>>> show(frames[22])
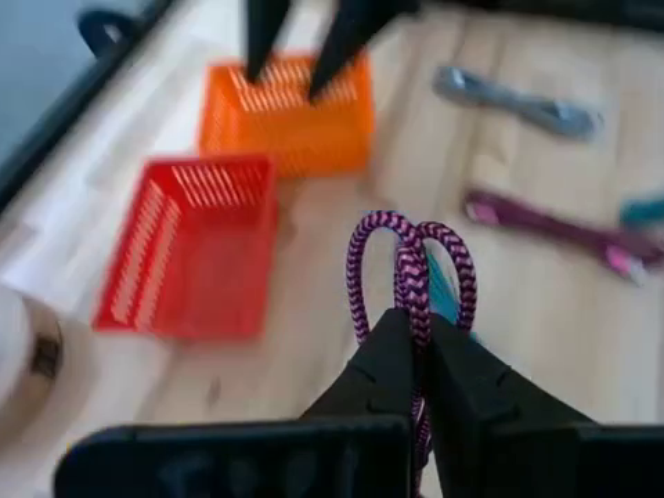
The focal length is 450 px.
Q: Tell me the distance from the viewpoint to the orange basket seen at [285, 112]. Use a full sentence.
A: The z-distance from the camera to the orange basket seen at [285, 112] is 47 cm.
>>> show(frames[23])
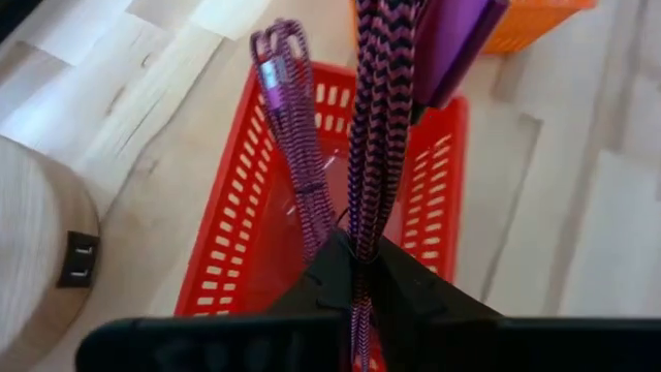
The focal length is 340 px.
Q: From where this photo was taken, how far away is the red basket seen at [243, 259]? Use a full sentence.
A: Along the camera's viewing axis, the red basket seen at [243, 259] is 18 cm out.
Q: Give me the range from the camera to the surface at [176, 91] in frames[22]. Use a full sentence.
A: From the lens, the surface at [176, 91] in frames[22] is about 51 cm away.
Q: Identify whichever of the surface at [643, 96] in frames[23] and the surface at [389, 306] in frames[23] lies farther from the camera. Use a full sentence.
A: Between the surface at [643, 96] in frames[23] and the surface at [389, 306] in frames[23], the more distant from the lens is the surface at [643, 96] in frames[23].
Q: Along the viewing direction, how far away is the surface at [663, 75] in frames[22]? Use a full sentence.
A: The distance from the camera to the surface at [663, 75] in frames[22] is 42 cm.
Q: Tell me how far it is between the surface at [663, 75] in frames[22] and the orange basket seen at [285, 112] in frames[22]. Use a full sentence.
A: The Euclidean distance from the surface at [663, 75] in frames[22] to the orange basket seen at [285, 112] in frames[22] measures 39 cm.
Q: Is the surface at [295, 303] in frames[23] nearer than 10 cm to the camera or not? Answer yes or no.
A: yes
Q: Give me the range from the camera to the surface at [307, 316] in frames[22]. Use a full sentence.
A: Measured from the camera, the surface at [307, 316] in frames[22] is 36 cm away.
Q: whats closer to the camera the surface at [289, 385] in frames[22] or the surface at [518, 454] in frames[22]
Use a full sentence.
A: Of the two, the surface at [289, 385] in frames[22] and the surface at [518, 454] in frames[22], the one nearest the camera is the surface at [518, 454] in frames[22].
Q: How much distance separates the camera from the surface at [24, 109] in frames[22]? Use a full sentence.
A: In camera coordinates, the surface at [24, 109] in frames[22] has a depth of 185 cm.
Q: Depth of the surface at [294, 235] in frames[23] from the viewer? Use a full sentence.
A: The z-distance from the camera to the surface at [294, 235] in frames[23] is 20 cm.
